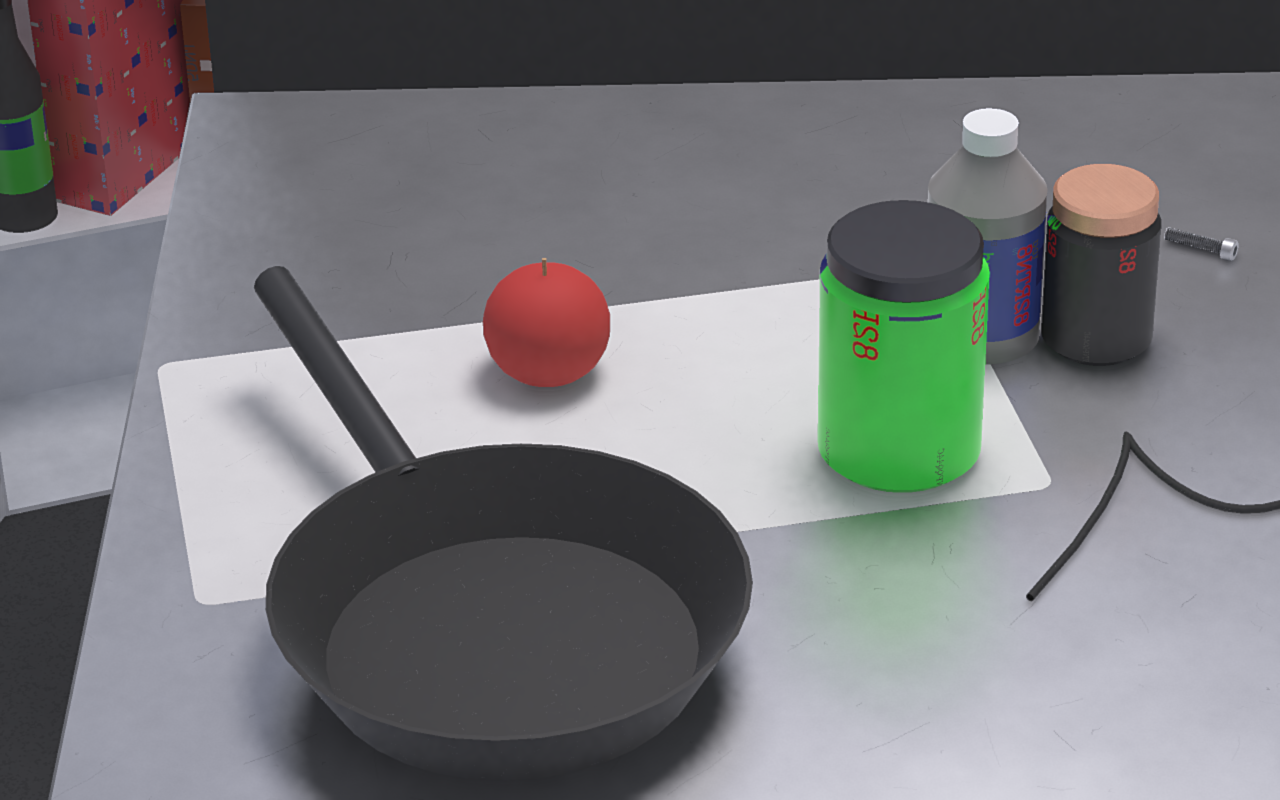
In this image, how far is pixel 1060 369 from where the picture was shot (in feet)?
6.313

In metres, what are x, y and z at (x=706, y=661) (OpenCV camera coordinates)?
(0.033, 0.128, 1.685)

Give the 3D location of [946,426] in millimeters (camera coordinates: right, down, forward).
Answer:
(161, 14, 1805)

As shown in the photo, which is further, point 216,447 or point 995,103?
point 995,103

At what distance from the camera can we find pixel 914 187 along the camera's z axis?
2.091 m

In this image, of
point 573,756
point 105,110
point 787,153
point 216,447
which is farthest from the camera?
point 105,110

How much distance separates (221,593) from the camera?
1768 mm

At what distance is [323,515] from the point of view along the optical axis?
5.745 ft

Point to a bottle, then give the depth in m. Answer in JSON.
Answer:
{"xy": [1004, 224], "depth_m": 1.879}

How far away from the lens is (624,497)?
1.781m

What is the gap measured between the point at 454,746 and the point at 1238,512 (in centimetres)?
45.9

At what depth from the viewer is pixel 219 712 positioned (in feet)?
5.542

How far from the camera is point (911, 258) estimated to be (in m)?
1.769

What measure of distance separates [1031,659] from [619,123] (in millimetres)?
580

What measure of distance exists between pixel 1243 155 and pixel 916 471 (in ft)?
1.374

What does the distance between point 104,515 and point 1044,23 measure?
46.77 inches

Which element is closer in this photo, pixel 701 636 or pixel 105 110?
pixel 701 636

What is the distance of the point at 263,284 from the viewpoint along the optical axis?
188.1 cm

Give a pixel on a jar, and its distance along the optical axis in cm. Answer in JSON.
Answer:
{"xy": [1101, 264], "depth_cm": 188.2}
